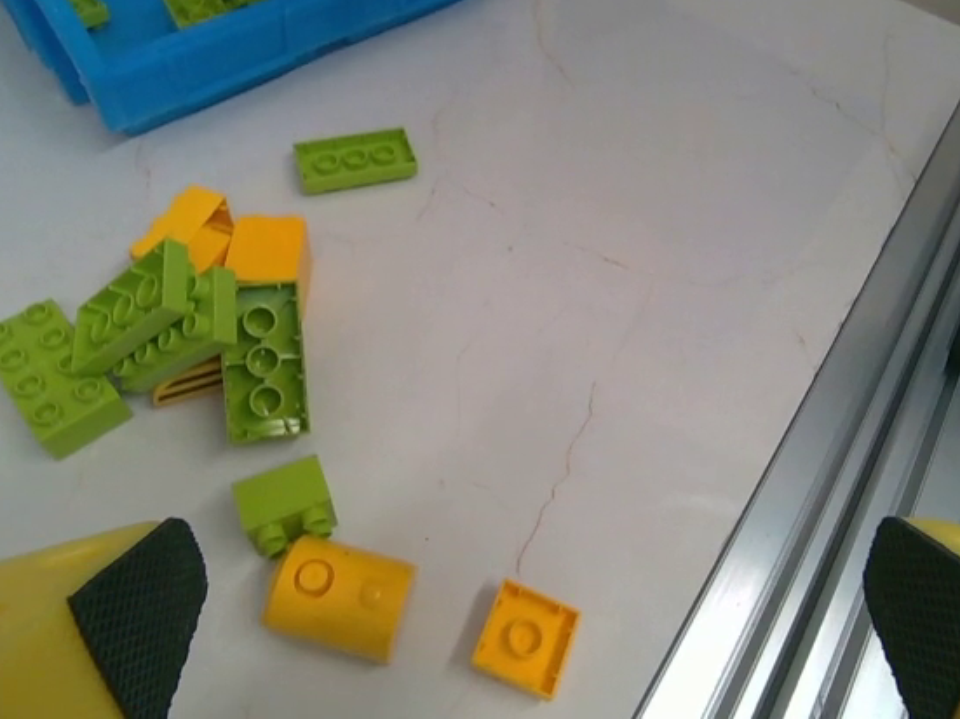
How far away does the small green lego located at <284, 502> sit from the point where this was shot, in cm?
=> Roughly 24.6 cm from the viewpoint.
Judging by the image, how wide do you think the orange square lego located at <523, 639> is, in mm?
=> Roughly 32 mm.
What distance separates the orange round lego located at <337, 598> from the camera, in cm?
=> 23.2 cm or so.
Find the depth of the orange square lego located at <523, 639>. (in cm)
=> It's roughly 24.9 cm from the lens.
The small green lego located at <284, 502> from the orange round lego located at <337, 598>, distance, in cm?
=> Around 3.9 cm, point to point.
